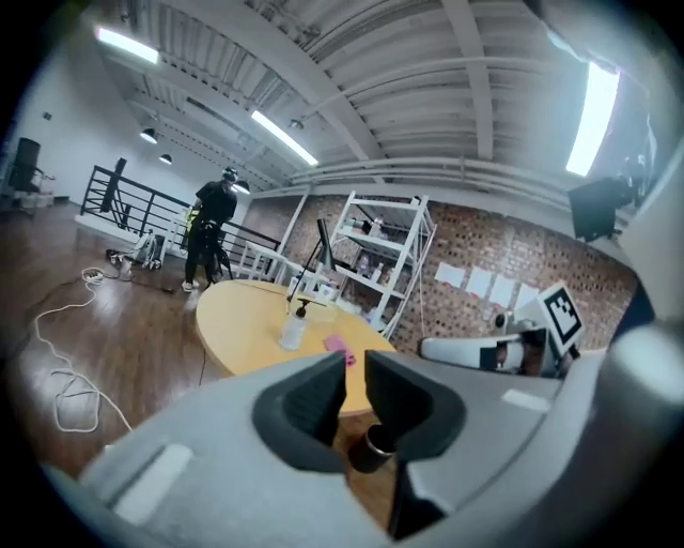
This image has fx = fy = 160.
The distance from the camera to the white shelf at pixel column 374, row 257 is 7.3 ft.
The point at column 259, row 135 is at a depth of 7.6 ft.
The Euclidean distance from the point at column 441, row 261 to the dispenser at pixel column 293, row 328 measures 5.8 ft.
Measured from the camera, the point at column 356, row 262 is 7.9 ft away.
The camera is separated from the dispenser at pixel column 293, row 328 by 1.5 ft.
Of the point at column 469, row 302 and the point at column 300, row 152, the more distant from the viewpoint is the point at column 300, row 152.
